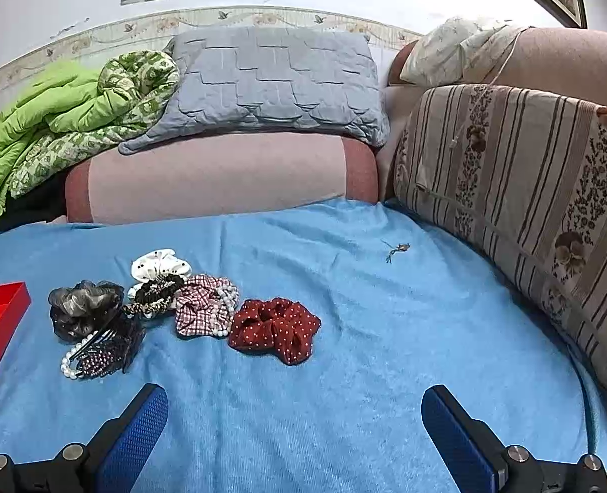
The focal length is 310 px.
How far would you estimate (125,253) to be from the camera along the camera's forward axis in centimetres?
47.5

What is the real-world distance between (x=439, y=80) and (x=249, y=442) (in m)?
0.77

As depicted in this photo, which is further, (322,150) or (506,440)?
(322,150)

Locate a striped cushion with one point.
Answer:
(566, 222)

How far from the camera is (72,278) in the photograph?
0.39 metres

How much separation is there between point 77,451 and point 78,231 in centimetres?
69.9

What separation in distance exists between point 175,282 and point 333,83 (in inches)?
25.71

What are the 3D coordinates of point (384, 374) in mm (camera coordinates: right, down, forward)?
(79, 119, 268)

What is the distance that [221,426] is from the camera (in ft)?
0.68

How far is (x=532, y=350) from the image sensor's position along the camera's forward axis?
29.3cm

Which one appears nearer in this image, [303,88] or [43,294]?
[43,294]

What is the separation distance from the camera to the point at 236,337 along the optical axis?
0.30m

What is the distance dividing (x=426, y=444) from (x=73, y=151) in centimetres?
85.7

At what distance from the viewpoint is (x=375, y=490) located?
16.1 cm

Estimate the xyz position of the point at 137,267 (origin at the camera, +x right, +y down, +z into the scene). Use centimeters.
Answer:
(-21.2, 2.0, 35.4)

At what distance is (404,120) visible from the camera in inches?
28.43

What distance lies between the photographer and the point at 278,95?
68.5 cm

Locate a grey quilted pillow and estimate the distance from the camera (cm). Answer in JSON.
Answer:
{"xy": [270, 76], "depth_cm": 68.6}

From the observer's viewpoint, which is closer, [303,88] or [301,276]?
[301,276]
